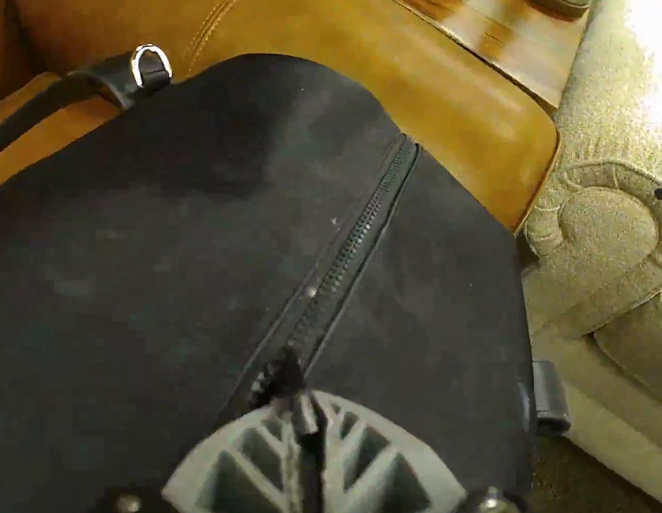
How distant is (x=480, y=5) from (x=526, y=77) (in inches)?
6.13

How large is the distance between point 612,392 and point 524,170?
0.597m

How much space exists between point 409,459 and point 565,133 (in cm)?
65.6

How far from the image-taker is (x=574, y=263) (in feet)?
2.363

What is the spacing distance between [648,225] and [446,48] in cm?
35.6

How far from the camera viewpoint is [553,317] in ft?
2.669

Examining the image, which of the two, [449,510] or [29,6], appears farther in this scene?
[29,6]

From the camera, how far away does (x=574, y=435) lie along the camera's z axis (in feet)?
3.280

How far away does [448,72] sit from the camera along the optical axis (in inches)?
19.10

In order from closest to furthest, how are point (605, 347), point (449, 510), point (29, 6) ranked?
point (449, 510)
point (29, 6)
point (605, 347)

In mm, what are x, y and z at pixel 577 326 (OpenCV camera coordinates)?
(402, 112, 799)

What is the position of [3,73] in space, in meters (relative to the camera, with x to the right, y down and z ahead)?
(-0.362, -0.204, 0.510)

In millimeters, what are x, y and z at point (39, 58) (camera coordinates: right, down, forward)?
(-347, -239, 556)

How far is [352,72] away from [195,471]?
1.406 ft

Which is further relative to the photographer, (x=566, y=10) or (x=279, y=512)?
(x=566, y=10)

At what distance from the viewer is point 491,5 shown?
73.8 cm

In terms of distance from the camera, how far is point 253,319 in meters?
0.132

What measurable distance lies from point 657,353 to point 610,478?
0.518m

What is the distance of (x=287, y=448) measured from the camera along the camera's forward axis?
9.3 centimetres

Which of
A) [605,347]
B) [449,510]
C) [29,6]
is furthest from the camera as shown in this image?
[605,347]

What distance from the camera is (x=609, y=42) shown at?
0.776 m

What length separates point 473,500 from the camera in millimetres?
79

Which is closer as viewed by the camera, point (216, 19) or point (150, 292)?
point (150, 292)
